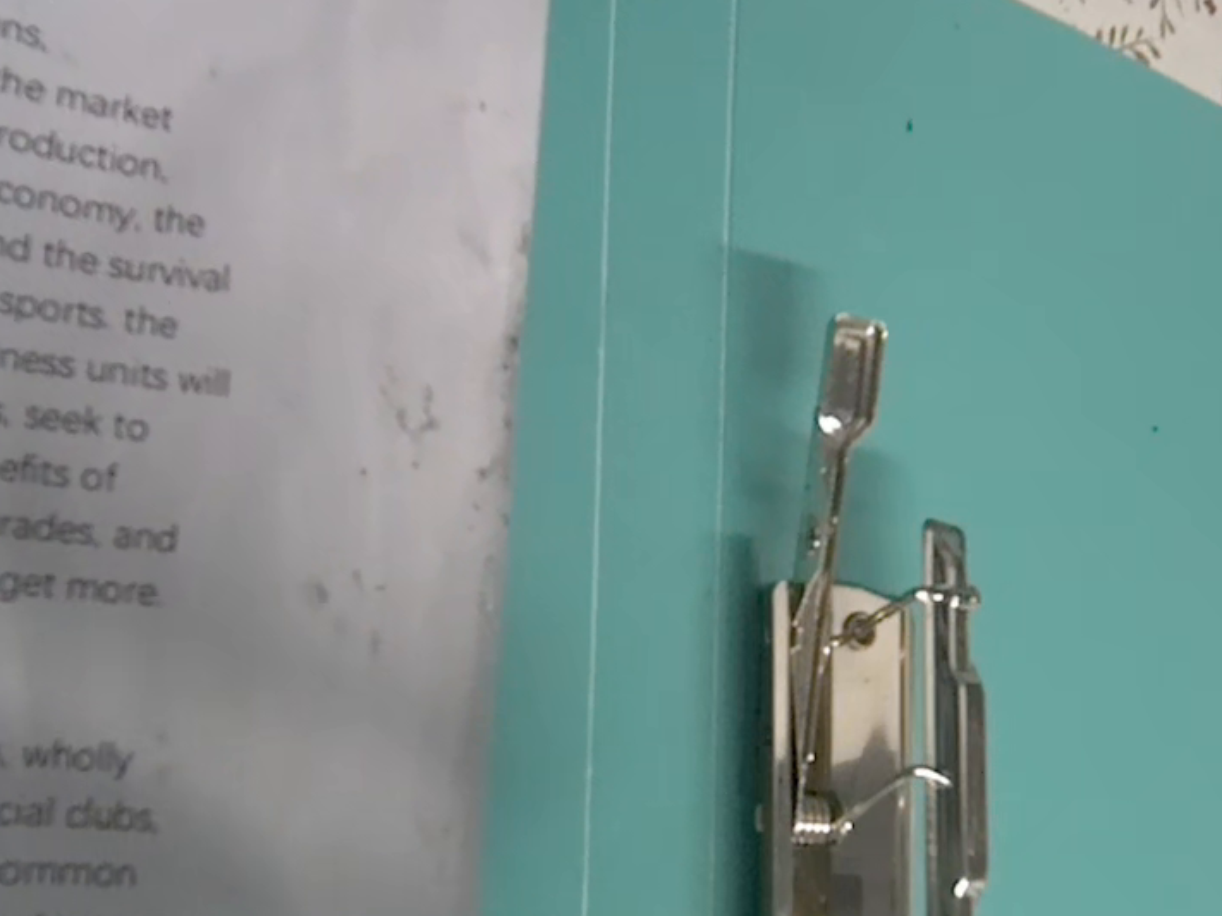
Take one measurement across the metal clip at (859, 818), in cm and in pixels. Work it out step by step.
Actual span ≈ 3.1 cm
Edge pixels: (765, 816), (987, 822)
Span in pixels = √((987 − 765)² + (822 − 816)²) = 222 px
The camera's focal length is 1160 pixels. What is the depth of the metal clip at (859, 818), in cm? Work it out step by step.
Distance = focal length × actual span ÷ span in pixels = 1160 × 3.1 ÷ 222 = 16.2 cm
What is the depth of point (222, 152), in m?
0.130
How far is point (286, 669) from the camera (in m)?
0.126
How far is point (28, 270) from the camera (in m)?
0.123
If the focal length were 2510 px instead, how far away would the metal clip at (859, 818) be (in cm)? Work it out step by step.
Distance = focal length × actual span ÷ span in pixels = 2510 × 3.1 ÷ 222 = 35.0 cm
